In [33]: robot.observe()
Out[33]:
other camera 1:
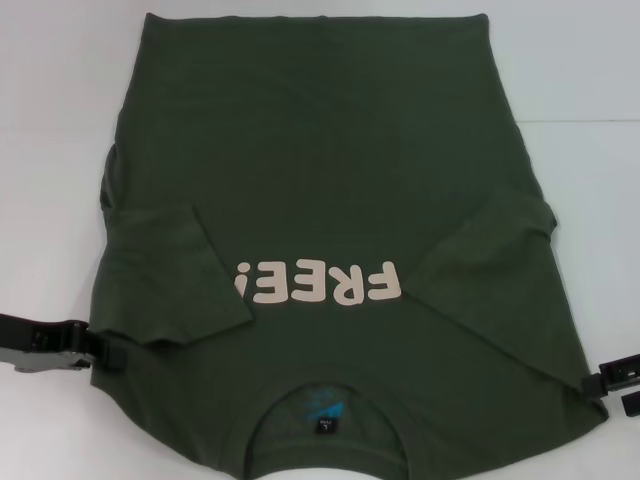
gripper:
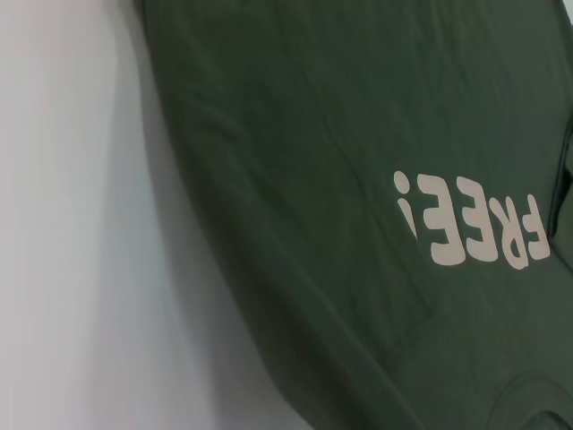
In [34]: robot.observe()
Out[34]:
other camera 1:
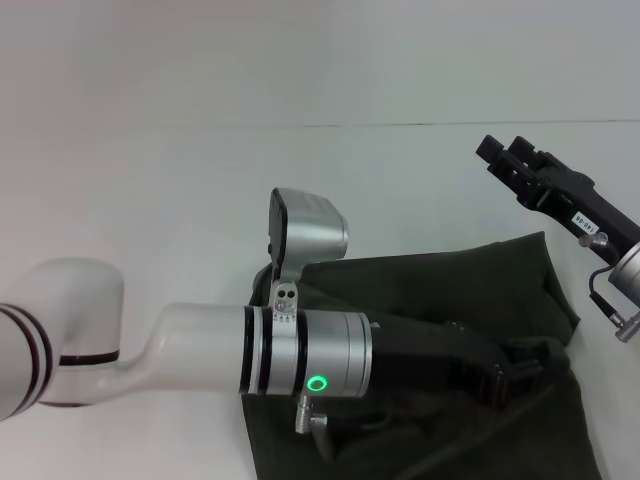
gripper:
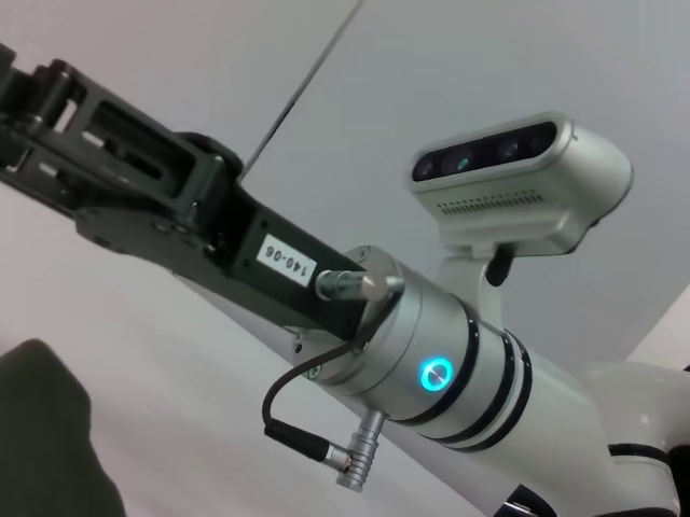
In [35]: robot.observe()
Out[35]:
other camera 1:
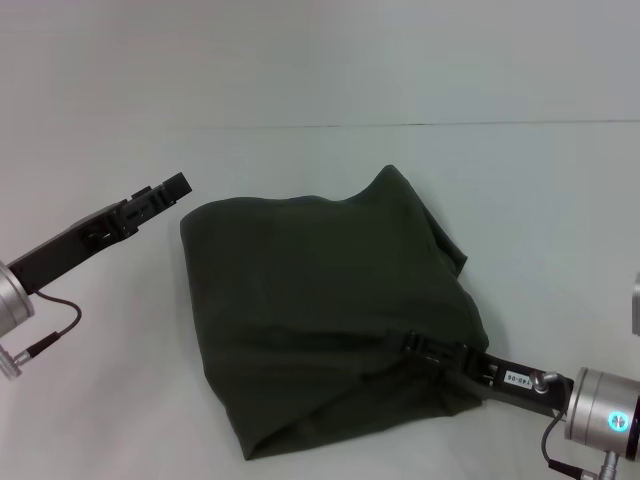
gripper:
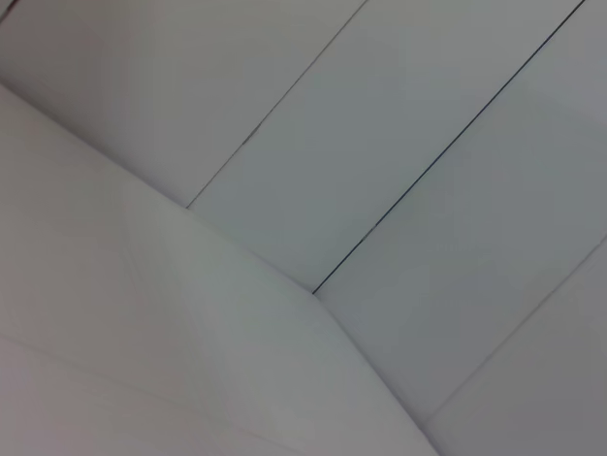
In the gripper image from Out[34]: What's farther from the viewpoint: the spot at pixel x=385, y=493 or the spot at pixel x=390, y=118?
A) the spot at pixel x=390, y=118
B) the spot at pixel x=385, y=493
A

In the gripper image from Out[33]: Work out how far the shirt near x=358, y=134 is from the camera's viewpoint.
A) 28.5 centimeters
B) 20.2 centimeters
A

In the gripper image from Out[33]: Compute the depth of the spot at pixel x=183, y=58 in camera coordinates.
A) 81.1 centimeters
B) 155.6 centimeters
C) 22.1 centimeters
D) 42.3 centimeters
C

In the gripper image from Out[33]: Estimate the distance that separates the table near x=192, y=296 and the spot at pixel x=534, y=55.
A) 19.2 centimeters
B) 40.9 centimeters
B

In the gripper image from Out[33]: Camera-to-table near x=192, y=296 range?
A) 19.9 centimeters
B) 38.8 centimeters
A

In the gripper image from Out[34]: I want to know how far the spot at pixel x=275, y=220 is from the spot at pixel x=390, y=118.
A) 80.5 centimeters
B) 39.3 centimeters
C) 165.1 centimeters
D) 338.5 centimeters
B

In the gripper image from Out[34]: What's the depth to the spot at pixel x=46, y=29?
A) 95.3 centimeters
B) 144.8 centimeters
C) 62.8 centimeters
C

